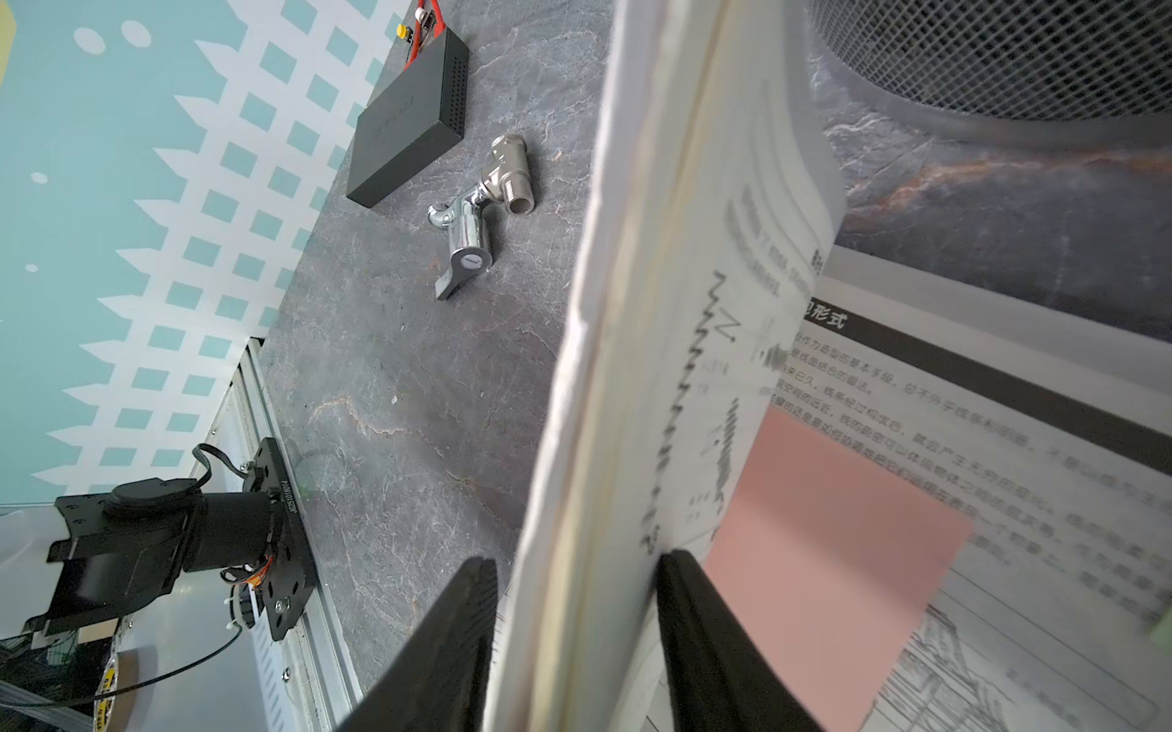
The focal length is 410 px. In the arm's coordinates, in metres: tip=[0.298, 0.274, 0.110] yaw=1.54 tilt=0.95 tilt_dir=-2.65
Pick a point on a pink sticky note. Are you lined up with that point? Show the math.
Pink sticky note: at (837, 570)
Spot straight below the gripper: (715, 551)
Offset right in the picture: about 0.043 m
Offset up in the picture: about -0.004 m
Picture right, in the arm's axes = (cos(yaw), sin(yaw)) = (cos(1.54), sin(1.54)) = (0.031, 1.000)
Picture up, in the arm's axes = (-sin(yaw), cos(yaw)) = (-1.000, 0.031)
Move = offset right * picture right + offset up * picture up = 0.043 * (0.031, 1.000) + (-0.004) * (-1.000, 0.031) = (0.005, 0.043) m
Target = tip + move = (0.298, 0.274) + (0.005, 0.043) = (0.303, 0.317) m
Distance to move = sqrt(0.005^2 + 0.043^2) = 0.043 m
Lined up (within 0.02 m)? 0.043 >= 0.02, so no
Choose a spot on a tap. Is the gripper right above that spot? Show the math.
Tap: at (475, 208)
Spot straight below the gripper: (715, 551)
Offset right in the picture: about -0.147 m
Offset up in the picture: about 0.206 m
Picture right, in the arm's axes = (cos(yaw), sin(yaw)) = (cos(1.54), sin(1.54)) = (0.031, 1.000)
Picture up, in the arm's axes = (-sin(yaw), cos(yaw)) = (-1.000, 0.031)
Move = offset right * picture right + offset up * picture up = -0.147 * (0.031, 1.000) + 0.206 * (-1.000, 0.031) = (-0.211, -0.141) m
Target = tip + move = (0.298, 0.274) + (-0.211, -0.141) = (0.087, 0.133) m
Distance to move = sqrt((-0.211)^2 + (-0.141)^2) = 0.254 m
Lined up (within 0.02 m)? 0.254 >= 0.02, so no
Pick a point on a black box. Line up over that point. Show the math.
Black box: at (405, 138)
Spot straight below the gripper: (715, 551)
Offset right in the picture: about -0.243 m
Offset up in the picture: about 0.310 m
Picture right, in the arm's axes = (cos(yaw), sin(yaw)) = (cos(1.54), sin(1.54)) = (0.031, 1.000)
Picture up, in the arm's axes = (-sin(yaw), cos(yaw)) = (-1.000, 0.031)
Move = offset right * picture right + offset up * picture up = -0.243 * (0.031, 1.000) + 0.310 * (-1.000, 0.031) = (-0.318, -0.233) m
Target = tip + move = (0.298, 0.274) + (-0.318, -0.233) = (-0.020, 0.041) m
Distance to move = sqrt((-0.318)^2 + (-0.233)^2) = 0.394 m
Lined up before moving (within 0.02 m)? 0.394 >= 0.02, so no
